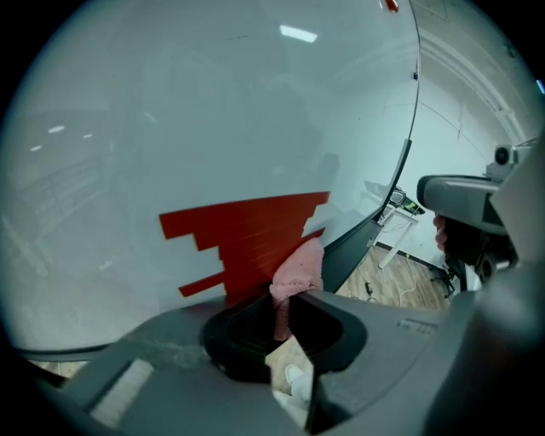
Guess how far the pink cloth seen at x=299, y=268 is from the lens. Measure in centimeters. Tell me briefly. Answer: In camera coordinates, the pink cloth seen at x=299, y=268 has a depth of 9.9 centimeters.
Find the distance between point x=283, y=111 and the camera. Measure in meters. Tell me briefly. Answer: Point x=283, y=111 sits 0.057 meters from the camera.
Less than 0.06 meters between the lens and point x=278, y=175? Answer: No
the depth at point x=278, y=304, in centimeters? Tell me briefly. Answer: Looking through the camera, point x=278, y=304 is about 9.1 centimeters away.
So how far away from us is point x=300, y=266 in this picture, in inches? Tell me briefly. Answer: Relative to the camera, point x=300, y=266 sits at a depth of 3.9 inches.
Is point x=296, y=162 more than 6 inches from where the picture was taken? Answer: No
